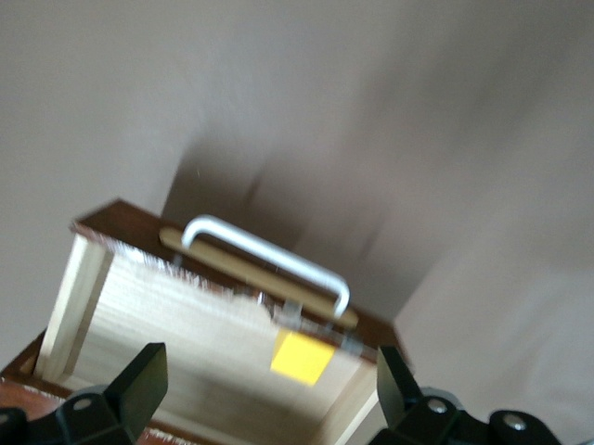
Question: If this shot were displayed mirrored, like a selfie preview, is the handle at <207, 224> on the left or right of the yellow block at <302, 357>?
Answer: right

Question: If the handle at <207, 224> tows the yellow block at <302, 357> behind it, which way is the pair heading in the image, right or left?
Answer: left

